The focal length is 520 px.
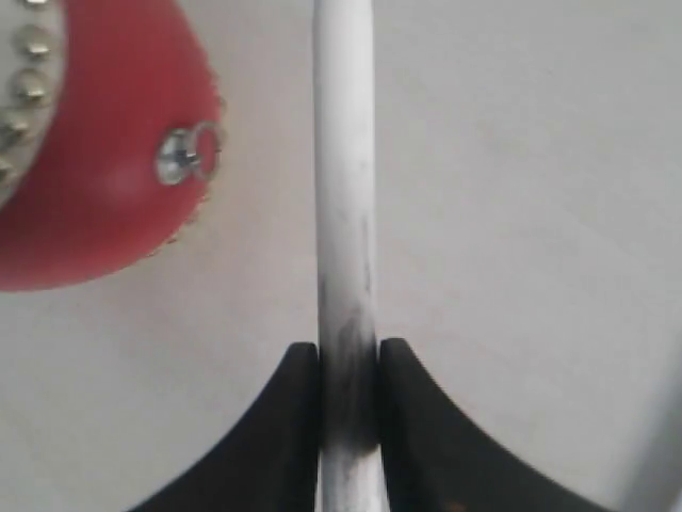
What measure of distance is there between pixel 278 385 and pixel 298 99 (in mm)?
158

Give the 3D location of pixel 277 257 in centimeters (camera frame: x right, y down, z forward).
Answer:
(-2.6, 1.0, 22.5)

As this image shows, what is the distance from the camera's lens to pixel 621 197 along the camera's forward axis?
19.2 centimetres

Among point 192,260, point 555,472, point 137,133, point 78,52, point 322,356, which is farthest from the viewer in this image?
point 192,260

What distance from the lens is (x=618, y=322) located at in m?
0.19

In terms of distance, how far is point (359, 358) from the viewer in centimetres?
10.6

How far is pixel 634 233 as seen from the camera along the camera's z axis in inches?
7.50

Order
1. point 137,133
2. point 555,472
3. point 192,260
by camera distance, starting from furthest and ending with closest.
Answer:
point 192,260, point 555,472, point 137,133

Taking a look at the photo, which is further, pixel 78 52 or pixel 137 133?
pixel 137 133

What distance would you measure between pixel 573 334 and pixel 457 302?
42 millimetres

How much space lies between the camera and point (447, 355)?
0.672ft

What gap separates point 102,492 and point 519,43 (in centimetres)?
26.1

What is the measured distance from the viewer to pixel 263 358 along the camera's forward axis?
224 mm

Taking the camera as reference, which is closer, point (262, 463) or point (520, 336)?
point (262, 463)

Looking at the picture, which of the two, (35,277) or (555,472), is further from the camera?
(555,472)

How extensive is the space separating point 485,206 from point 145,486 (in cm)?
18.9

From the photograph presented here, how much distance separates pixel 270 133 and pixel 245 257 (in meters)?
0.06

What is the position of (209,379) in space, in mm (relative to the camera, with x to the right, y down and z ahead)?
(-56, 63, 229)

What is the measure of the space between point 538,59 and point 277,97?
10.7 centimetres

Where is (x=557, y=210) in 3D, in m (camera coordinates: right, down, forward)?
(0.082, -0.009, 0.198)

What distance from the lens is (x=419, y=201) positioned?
211 mm

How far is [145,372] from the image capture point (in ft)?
0.78

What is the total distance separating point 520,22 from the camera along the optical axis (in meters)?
0.20
